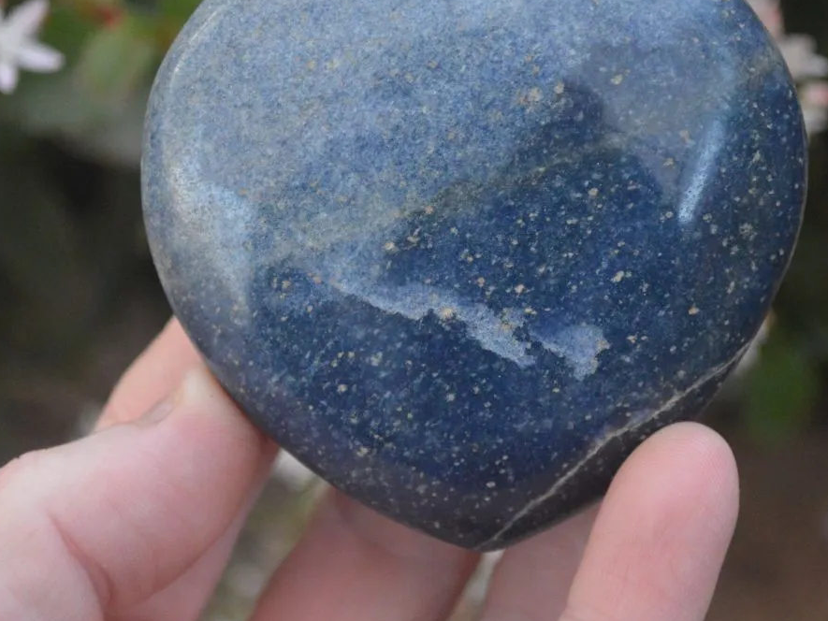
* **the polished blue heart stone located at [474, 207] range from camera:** 8 in
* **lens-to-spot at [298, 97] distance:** 8 in
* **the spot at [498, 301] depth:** 8 in
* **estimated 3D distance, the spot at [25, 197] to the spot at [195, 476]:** 4 in
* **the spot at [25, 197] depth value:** 12 in
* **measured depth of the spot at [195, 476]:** 9 in
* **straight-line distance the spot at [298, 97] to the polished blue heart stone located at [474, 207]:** 1 in
